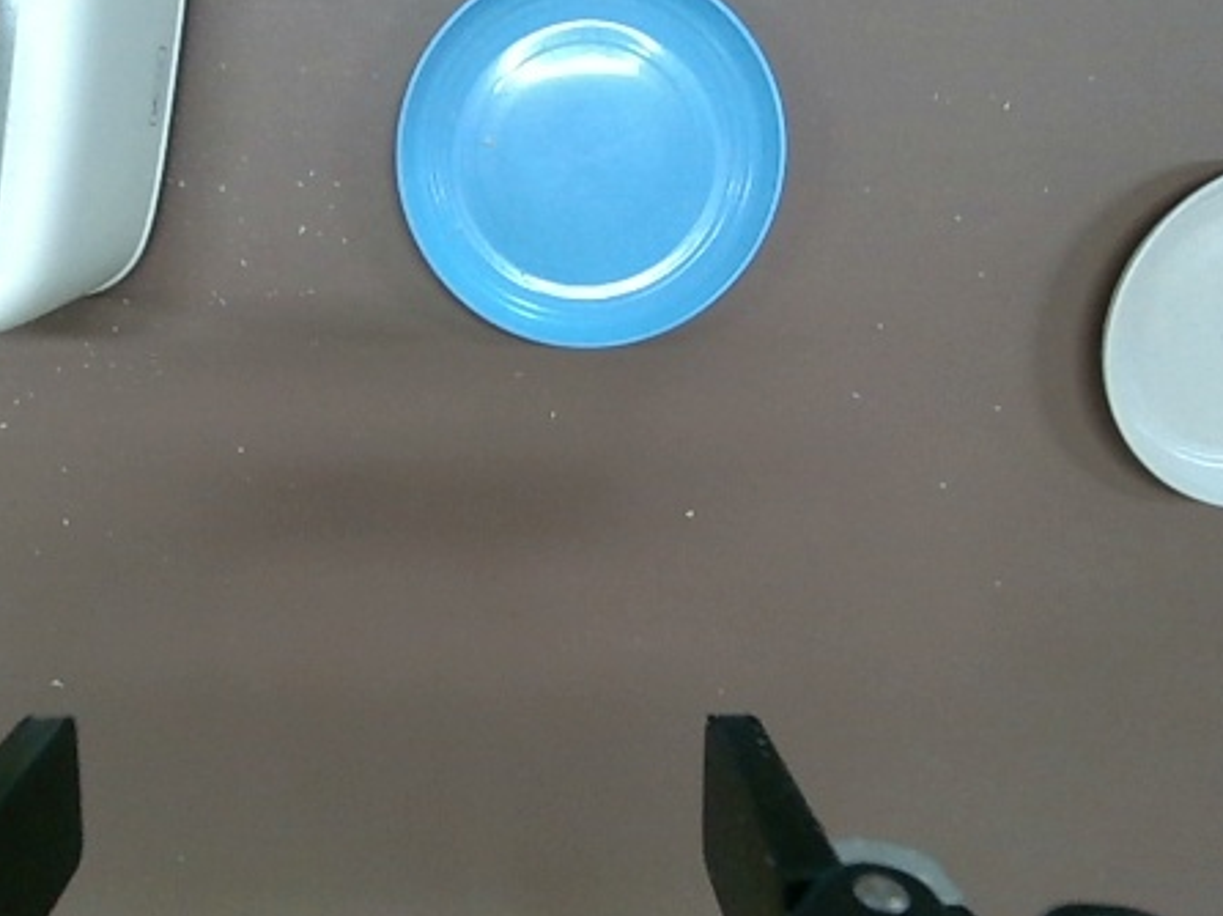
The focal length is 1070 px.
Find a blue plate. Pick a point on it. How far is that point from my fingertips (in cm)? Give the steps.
Where the fingertips would meet: pixel (395, 738), depth ~ 16.4 cm
Blue plate: pixel (590, 130), depth ~ 55.4 cm
Forward = object depth - fingertip depth = 55.4 - 16.4 = 39.0 cm
Right of the fingertips ~ 7.8 cm
Down from the fingertips ~ -17.0 cm
Straight-line distance = sqrt(forward**2 + right**2 + down**2) = sqrt(39.0**2 + 7.8**2 + (-17.0)**2) = 43.3 cm
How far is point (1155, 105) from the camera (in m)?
0.568
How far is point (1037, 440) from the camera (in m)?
0.606
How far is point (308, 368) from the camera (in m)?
0.584
